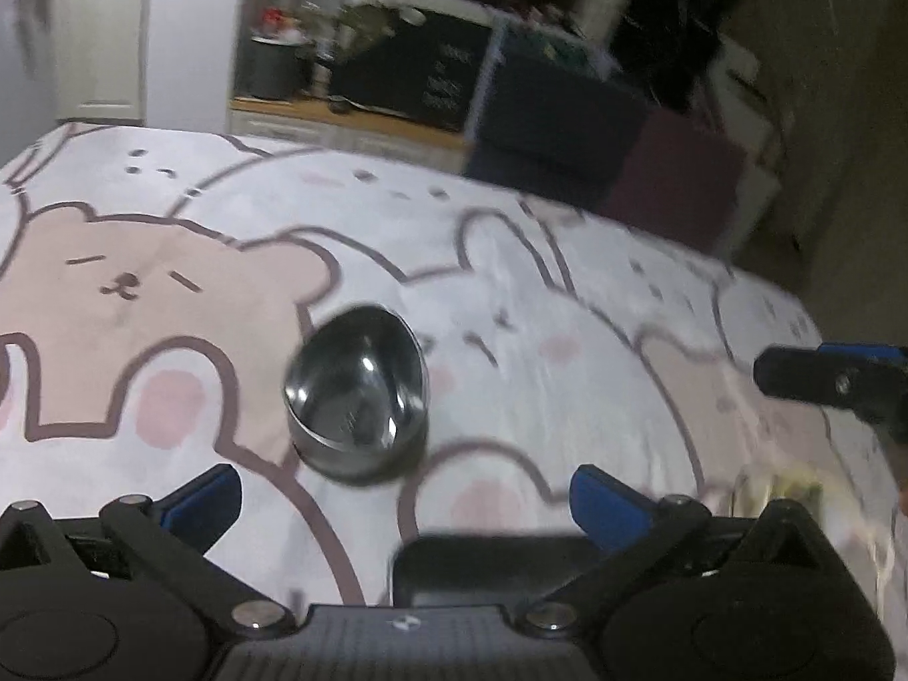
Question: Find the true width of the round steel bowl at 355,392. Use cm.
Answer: 8.6 cm

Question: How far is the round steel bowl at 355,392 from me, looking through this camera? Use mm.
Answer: 335 mm

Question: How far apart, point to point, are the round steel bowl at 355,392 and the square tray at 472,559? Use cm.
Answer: 14.8 cm

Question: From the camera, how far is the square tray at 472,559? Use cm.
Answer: 22.5 cm

